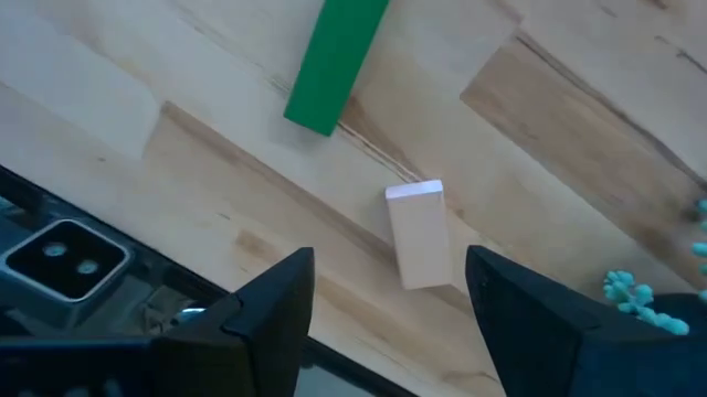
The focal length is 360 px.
What depth would a depth sensor at the camera report for the point at (253,86)?
6.9 inches.
What depth would a depth sensor at the camera report for the point at (400,275)?
7.9 inches.
What depth would a depth sensor at the camera report for the point at (523,286)?
3.1 inches.
What depth would a depth sensor at the camera report for the point at (373,178)?
7.6 inches.
